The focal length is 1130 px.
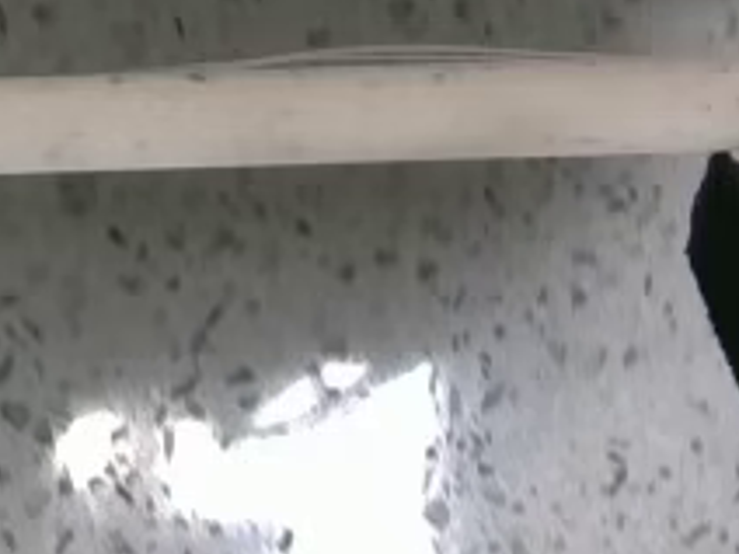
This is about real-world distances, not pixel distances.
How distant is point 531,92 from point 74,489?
9.1 cm

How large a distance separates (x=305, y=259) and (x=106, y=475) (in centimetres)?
4.4

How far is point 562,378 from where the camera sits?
17.1 centimetres

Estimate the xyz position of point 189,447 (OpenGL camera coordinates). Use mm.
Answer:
(-27, -25, -165)

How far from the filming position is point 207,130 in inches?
4.32

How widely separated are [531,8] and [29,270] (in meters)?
0.078

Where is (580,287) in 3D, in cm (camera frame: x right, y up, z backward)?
(2.9, -0.1, -16.8)

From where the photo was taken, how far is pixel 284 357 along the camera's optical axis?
164 mm

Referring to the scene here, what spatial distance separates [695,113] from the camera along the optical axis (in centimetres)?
11.6

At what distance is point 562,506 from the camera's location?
0.577 feet

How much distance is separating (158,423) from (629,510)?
7.2cm

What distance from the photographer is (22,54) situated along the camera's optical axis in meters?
0.147

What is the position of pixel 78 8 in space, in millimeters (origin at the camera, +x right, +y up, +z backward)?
(-39, 36, -147)

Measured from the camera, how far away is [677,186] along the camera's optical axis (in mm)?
167

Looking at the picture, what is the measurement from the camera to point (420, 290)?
0.539 feet

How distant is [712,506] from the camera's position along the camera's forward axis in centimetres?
18.0

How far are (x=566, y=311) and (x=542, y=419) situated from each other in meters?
0.017
